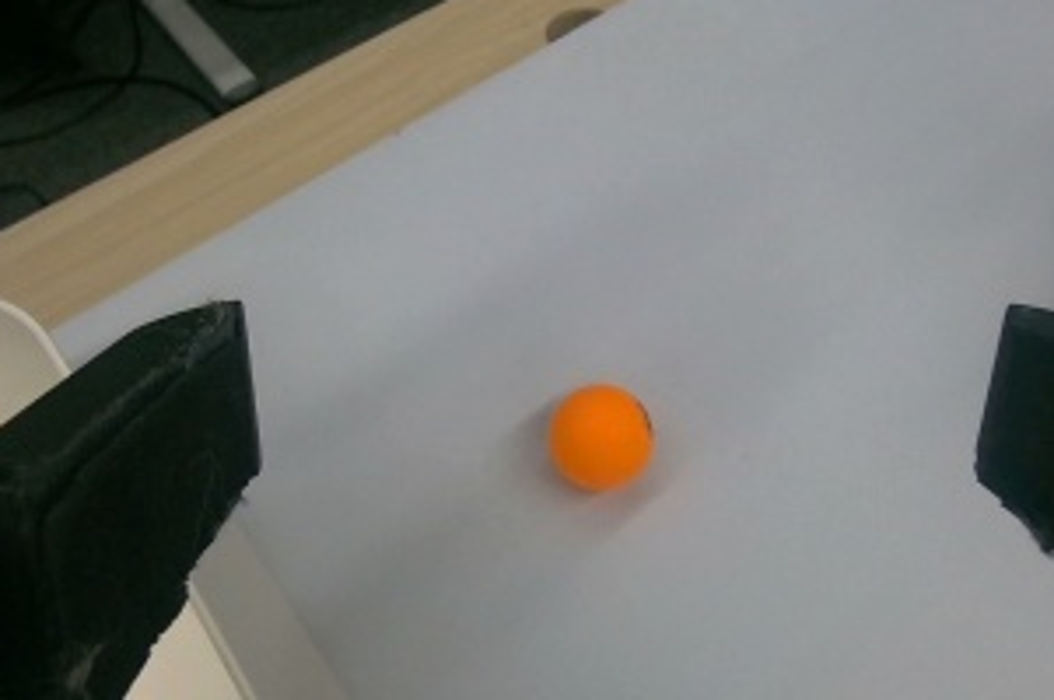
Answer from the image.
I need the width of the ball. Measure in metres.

0.041 m

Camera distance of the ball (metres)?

0.284 m

